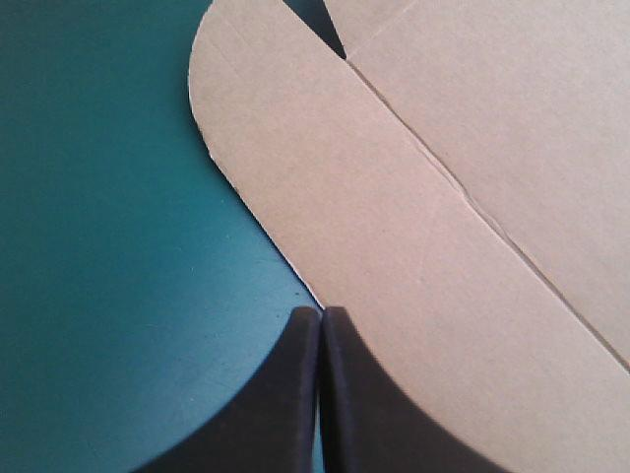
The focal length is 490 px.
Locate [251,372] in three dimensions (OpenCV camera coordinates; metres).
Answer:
(-0.031, 0.079, 0.241)

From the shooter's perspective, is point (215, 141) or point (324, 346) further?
point (215, 141)

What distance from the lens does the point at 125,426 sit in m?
0.23

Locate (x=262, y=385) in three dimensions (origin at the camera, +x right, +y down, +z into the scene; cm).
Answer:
(-0.9, 2.9, 8.3)

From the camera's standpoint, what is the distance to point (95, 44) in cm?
32.7

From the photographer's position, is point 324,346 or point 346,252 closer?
point 324,346

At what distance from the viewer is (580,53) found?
266mm

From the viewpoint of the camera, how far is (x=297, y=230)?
26.2cm

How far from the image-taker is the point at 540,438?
22.8cm

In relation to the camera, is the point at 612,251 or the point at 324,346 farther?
the point at 612,251

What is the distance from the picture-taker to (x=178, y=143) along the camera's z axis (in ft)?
0.95

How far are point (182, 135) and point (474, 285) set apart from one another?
7.32 inches

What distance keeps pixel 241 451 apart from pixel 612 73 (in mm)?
280

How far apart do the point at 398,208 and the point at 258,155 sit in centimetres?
8.4

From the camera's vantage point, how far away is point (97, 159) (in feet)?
0.94

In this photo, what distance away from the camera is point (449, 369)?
23.7cm

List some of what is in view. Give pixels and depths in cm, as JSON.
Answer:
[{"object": "lid panel", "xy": [512, 99], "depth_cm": 26.5}]

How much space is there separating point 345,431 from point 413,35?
254 millimetres
